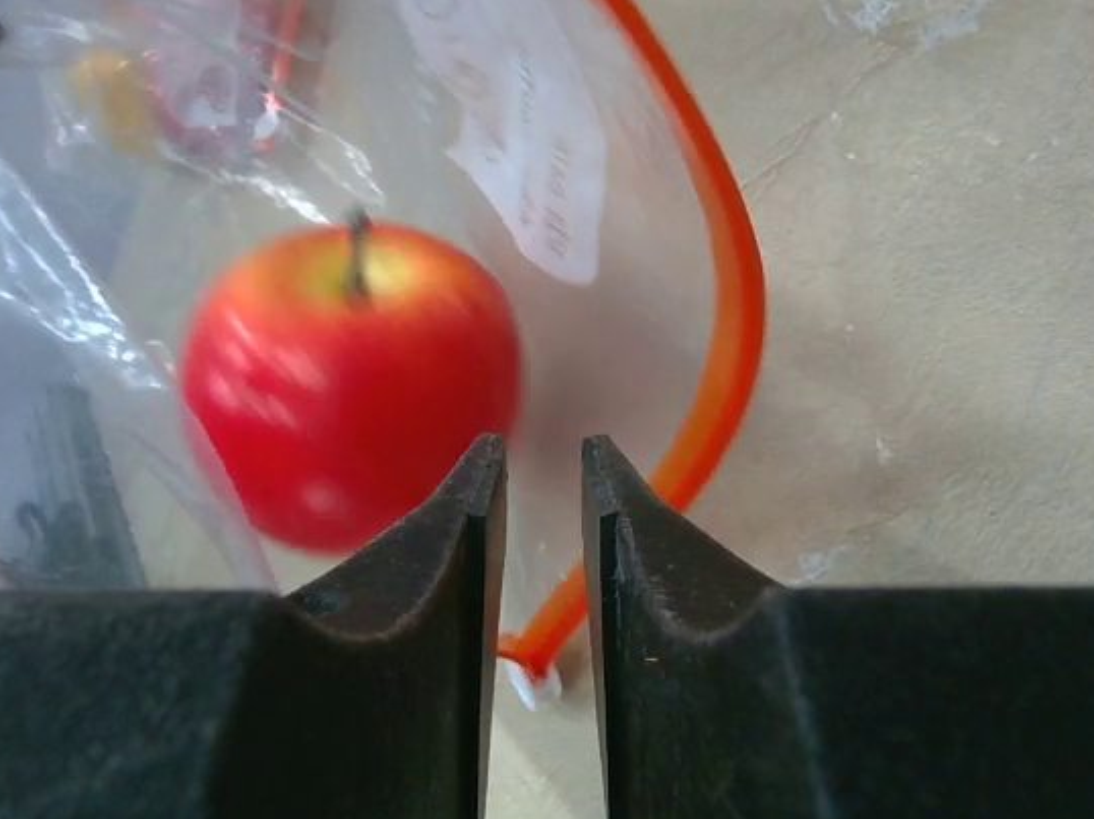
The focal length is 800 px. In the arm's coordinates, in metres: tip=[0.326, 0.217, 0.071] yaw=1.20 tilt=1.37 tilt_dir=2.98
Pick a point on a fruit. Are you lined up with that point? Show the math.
Fruit: at (352, 358)
Spot straight below the gripper: (726, 496)
Gap right in the image ≈ -0.034 m
Gap up in the image ≈ 0.022 m
Image right, in the arm's axes = (cos(yaw), sin(yaw)) = (cos(1.20), sin(1.20)) = (0.362, 0.932)
Image up, in the arm's axes = (-sin(yaw), cos(yaw)) = (-0.932, 0.362)
Move = gap right · image right + gap up · image up = -0.034 · (0.362, 0.932) + 0.022 · (-0.932, 0.362) = (-0.033, -0.024) m
Target = tip + move = (0.326, 0.217) + (-0.033, -0.024) = (0.293, 0.193) m
Distance to move = √((-0.033)² + (-0.024)²) = 0.041 m
Lined up (within 0.02 m)? 0.041 ≥ 0.02, so no
